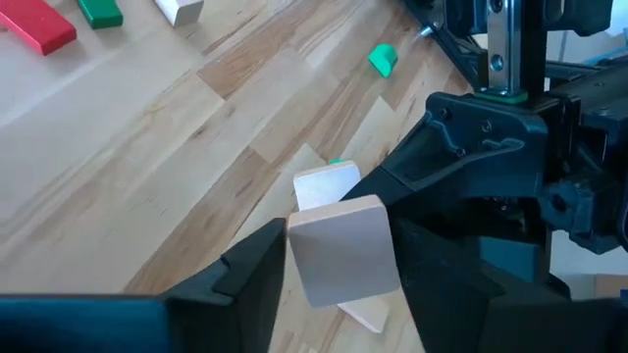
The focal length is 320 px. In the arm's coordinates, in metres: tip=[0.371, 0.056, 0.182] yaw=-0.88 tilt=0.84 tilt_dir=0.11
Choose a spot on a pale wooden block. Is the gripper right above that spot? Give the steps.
Pale wooden block: at (342, 249)
Going straight down, the gripper lands at: (345, 234)
Offset right in the picture ≈ -0.007 m
Offset up in the picture ≈ -0.006 m
Picture right, in the arm's axes = (cos(yaw), sin(yaw)) = (cos(-0.88), sin(-0.88)) = (0.637, -0.771)
Picture up, in the arm's axes = (-sin(yaw), cos(yaw)) = (0.771, 0.637)
Move = offset right × picture right + offset up × picture up = -0.007 × (0.637, -0.771) + (-0.006) × (0.771, 0.637) = (-0.009, 0.002) m
Goal = tip + move = (0.371, 0.056) + (-0.009, 0.002) = (0.362, 0.058) m
Length of the move = √((-0.009)² + 0.002²) = 0.009 m
Lined up (within 0.02 m)? 0.009 < 0.02, so yes
